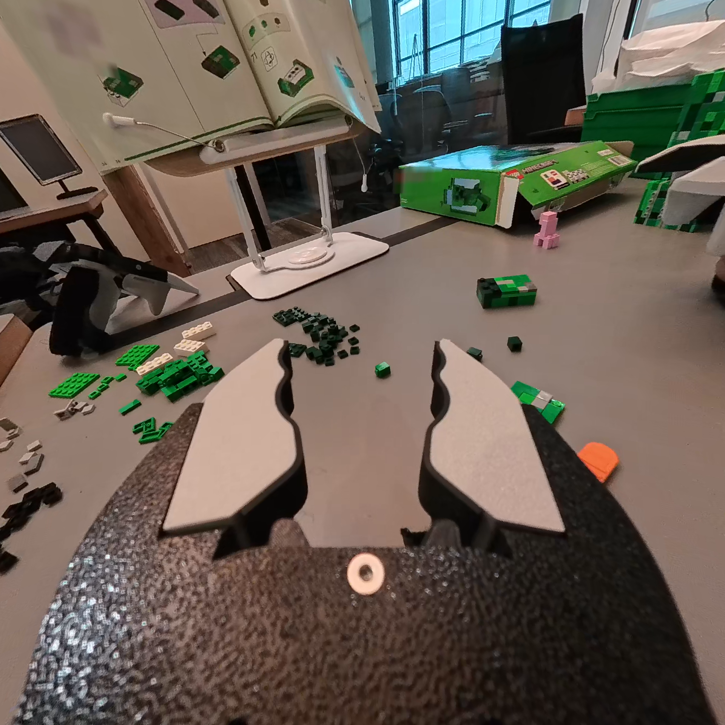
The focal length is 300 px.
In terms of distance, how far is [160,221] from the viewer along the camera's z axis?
6.611ft

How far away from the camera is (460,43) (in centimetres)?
429.9

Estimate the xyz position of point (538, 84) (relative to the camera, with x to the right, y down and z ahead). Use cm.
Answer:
(68.2, -107.5, 117.7)

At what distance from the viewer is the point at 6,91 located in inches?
91.05

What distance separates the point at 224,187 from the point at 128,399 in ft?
12.108

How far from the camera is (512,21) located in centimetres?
367.4

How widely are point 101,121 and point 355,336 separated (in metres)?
0.303

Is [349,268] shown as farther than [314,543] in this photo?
Yes

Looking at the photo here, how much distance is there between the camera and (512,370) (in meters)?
0.234

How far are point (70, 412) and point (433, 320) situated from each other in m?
0.346

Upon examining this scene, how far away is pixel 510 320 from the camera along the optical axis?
11.17 inches

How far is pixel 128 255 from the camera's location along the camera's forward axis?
3.029 meters

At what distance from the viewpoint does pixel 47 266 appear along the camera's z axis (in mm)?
317

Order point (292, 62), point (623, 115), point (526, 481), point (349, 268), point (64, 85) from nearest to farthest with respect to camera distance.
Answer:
1. point (526, 481)
2. point (64, 85)
3. point (292, 62)
4. point (349, 268)
5. point (623, 115)

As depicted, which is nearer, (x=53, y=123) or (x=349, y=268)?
(x=349, y=268)

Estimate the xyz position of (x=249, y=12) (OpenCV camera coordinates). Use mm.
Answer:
(-117, -360, 312)

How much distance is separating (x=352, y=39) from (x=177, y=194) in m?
3.472

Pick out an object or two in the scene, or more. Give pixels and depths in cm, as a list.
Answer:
- large green build (701, 113): 32.7 cm
- open instruction book (188, 70): 29.4 cm
- green set box (510, 176): 41.9 cm
- built green block (506, 291): 29.3 cm
- single small green brick (382, 369): 24.5 cm
- white stand (310, 259): 46.3 cm
